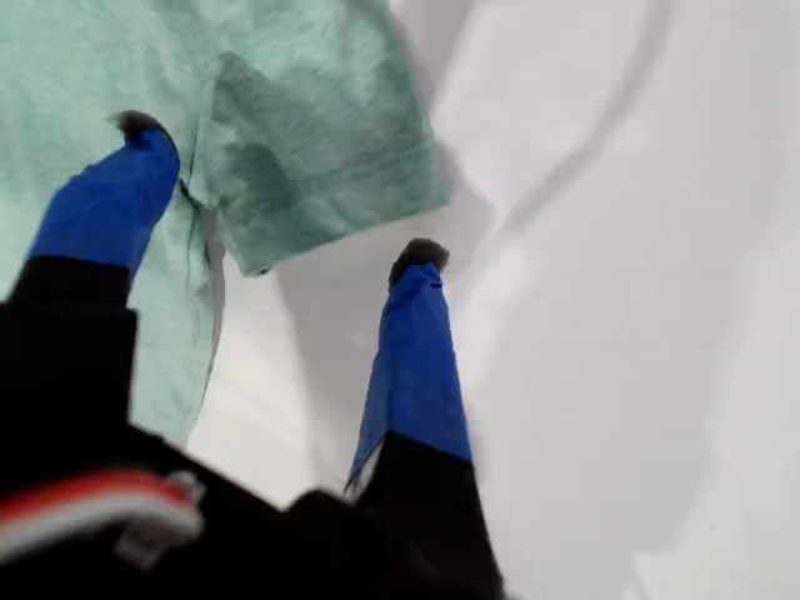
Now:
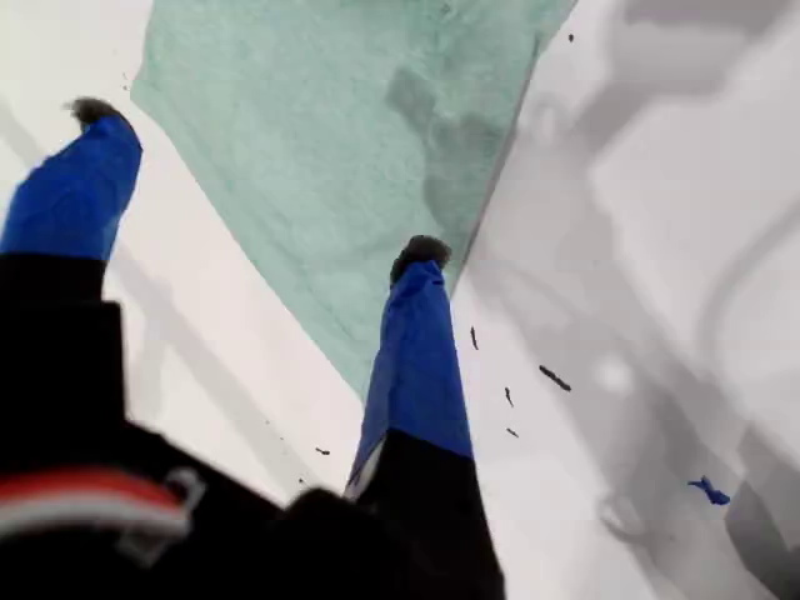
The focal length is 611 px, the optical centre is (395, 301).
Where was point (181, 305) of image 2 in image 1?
out of view
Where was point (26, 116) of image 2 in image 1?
out of view
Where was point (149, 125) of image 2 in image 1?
out of view
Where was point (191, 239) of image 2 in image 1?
out of view
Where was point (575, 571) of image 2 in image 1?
out of view
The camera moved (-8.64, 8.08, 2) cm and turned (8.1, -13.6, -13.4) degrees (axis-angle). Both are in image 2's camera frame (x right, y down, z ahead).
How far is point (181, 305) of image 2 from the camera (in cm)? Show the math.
Match in image 1: out of view, so can't triangulate
Depth ≈ 41.2 cm
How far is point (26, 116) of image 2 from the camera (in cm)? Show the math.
Match in image 1: out of view, so can't triangulate
Depth ≈ 47.0 cm
